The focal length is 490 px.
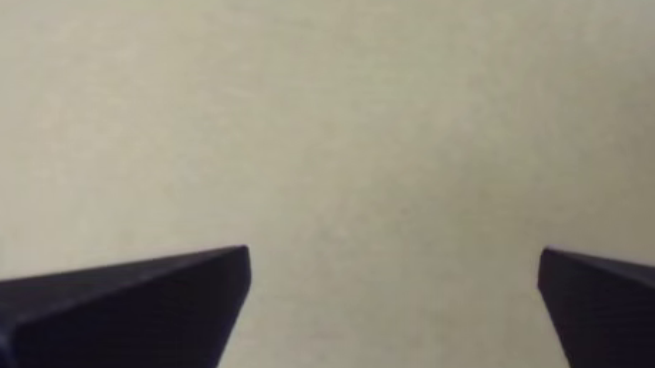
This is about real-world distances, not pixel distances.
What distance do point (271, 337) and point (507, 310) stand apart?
12.5 centimetres

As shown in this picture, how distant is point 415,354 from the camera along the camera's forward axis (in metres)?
0.242

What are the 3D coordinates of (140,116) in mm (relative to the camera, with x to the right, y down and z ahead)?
(-112, -38, 277)

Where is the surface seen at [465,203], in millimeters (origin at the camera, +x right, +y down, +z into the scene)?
(77, 11, 267)

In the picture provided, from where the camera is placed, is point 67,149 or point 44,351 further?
point 67,149

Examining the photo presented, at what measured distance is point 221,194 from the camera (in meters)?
0.265

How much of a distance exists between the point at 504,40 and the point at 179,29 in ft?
0.703

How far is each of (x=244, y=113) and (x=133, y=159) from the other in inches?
2.79

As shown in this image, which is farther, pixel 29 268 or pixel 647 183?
pixel 647 183

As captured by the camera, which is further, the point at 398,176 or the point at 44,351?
the point at 398,176

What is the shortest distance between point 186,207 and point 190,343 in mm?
185

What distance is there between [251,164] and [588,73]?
23.0 cm

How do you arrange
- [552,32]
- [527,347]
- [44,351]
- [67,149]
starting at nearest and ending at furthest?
1. [44,351]
2. [527,347]
3. [67,149]
4. [552,32]

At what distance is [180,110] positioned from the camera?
0.279 metres

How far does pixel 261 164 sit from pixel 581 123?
20.1cm

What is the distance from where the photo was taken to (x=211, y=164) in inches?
10.62

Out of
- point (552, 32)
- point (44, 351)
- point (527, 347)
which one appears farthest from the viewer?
point (552, 32)

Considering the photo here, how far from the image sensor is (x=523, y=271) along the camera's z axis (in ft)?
0.837

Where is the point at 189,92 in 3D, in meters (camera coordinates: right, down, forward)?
(-0.084, -0.053, 0.283)

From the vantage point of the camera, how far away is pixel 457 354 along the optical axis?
9.50 inches

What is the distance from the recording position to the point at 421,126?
11.04 inches

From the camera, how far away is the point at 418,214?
264mm

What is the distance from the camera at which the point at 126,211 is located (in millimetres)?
260
